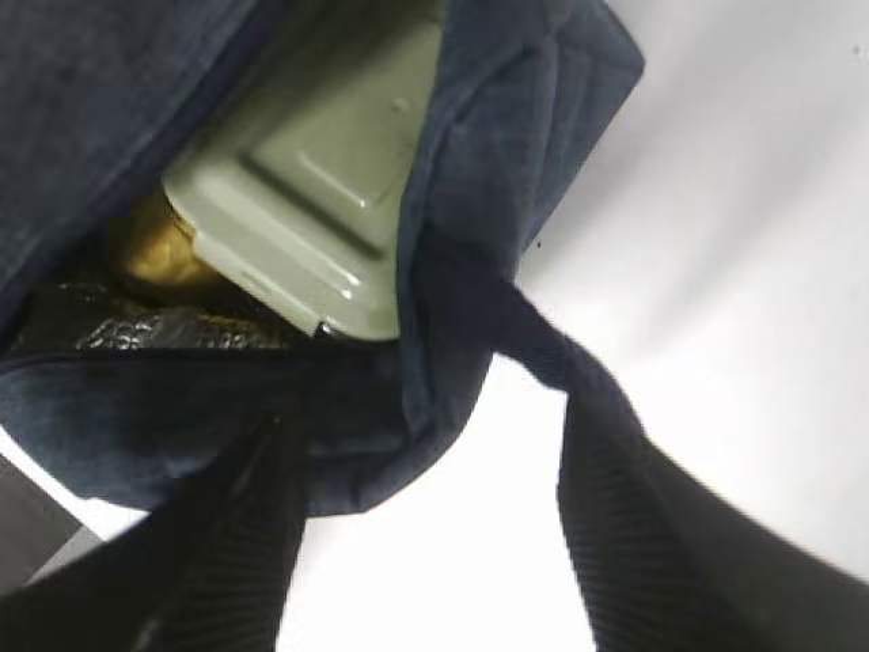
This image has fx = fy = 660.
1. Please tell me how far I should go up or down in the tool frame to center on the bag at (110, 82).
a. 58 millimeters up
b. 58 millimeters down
a. 58 millimeters up
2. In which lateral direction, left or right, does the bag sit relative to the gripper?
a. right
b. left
b. left
